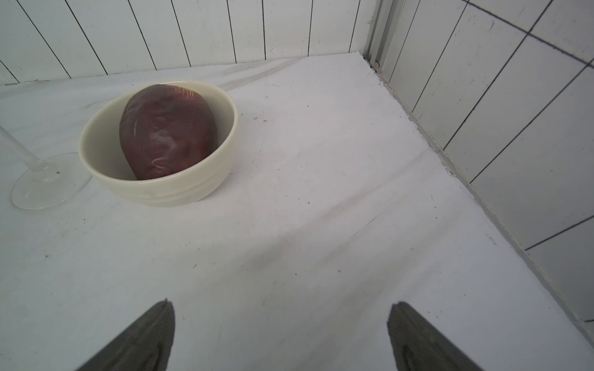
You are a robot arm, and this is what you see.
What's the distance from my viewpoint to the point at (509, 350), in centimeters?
15.0cm
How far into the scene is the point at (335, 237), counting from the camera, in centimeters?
18.4cm
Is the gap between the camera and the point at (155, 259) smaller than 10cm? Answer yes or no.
no
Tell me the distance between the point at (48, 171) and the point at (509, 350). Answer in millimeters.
400mm
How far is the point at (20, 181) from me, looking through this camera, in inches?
7.8in
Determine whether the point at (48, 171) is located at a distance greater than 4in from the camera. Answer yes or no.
yes
